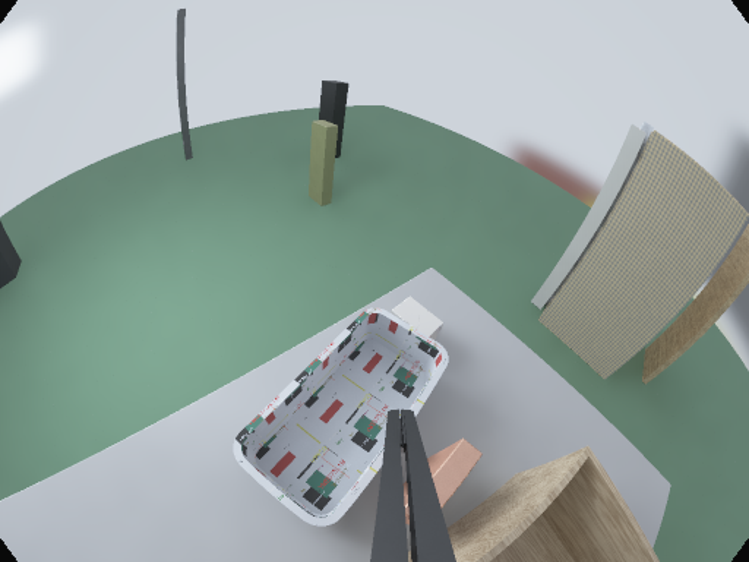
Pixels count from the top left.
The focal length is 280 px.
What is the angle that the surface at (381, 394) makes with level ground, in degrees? 0
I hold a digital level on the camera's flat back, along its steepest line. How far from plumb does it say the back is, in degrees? 44
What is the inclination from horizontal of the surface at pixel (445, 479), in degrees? 1
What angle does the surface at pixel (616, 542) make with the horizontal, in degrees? 90
